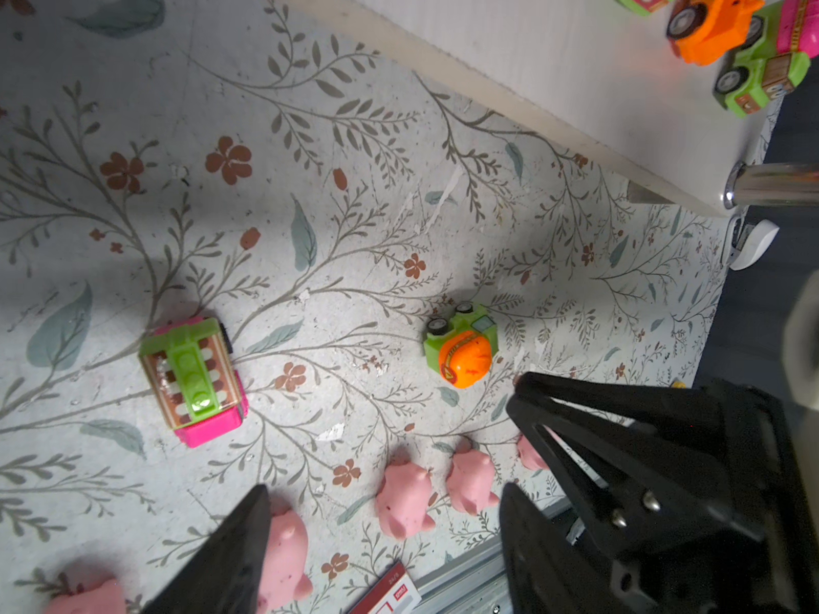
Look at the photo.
Input: Tell me whether the jaws would still fall short of the green car @ (763, 73) once pushed 10 inches along their axis.
Output: no
Input: How far left or right of the fingertips is the green car @ (763, 73)? In inches, please. Round it.
Output: right by 8 inches
Input: In the wrist view, how should the gripper be shifted to sit in line with the orange car @ (709, 26)? In inches, please. Round it.
Output: right by 6 inches, up by 5 inches
Input: Up-down offset from the TCP line to the green car @ (763, 73), per the wrist camera? In inches, please. Round it.
Output: up by 4 inches
Input: Which way and how far, horizontally and vertically, to line the fingers up with the pink-and-green car @ (791, 30)? In inches, please. Round it.
Output: right by 8 inches, up by 5 inches
